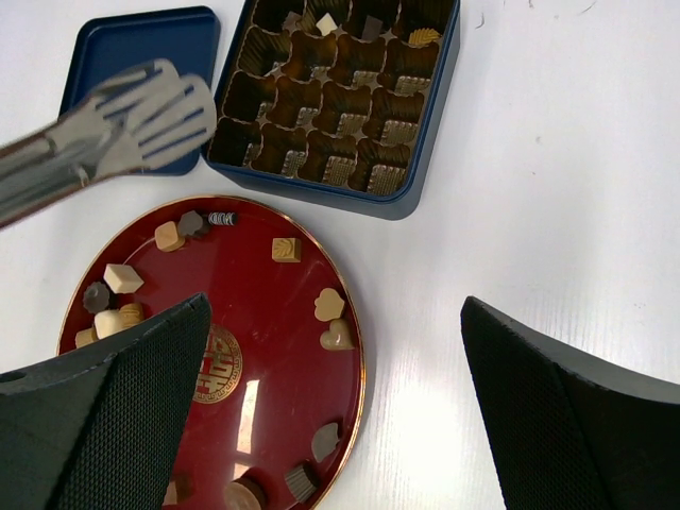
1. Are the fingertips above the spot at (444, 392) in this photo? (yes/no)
Yes.
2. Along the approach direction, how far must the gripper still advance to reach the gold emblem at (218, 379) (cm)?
6.9 centimetres in the pointing direction.
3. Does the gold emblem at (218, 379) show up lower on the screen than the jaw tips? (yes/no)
Yes.
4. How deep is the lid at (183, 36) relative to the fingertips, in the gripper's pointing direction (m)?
Still 0.391 metres.
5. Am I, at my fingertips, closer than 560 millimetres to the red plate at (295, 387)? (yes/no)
yes
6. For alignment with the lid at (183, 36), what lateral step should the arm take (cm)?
Something like 17.3 centimetres to the left.
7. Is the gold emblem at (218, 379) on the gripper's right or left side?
Easy: left.
